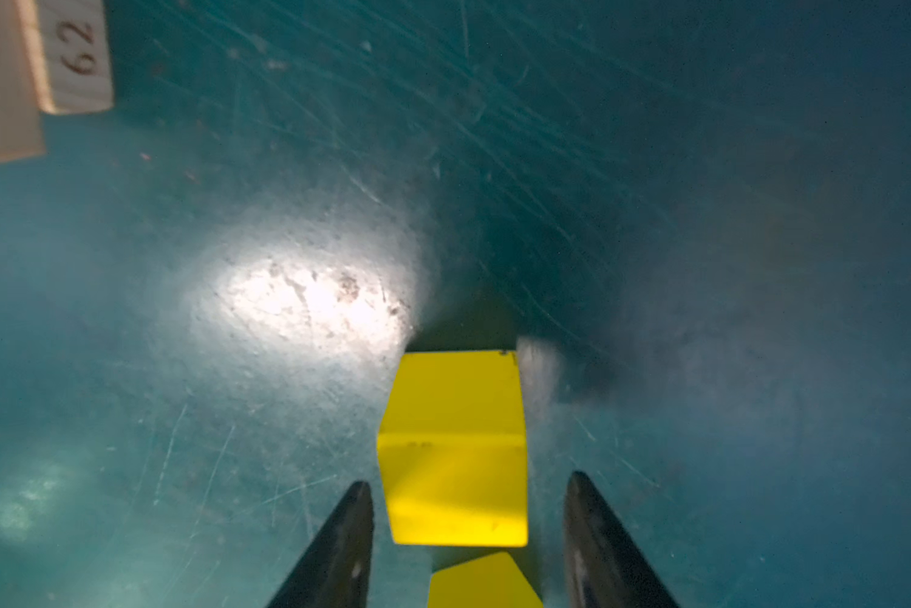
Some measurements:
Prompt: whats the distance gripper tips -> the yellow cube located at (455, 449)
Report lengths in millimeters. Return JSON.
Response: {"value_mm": 20}

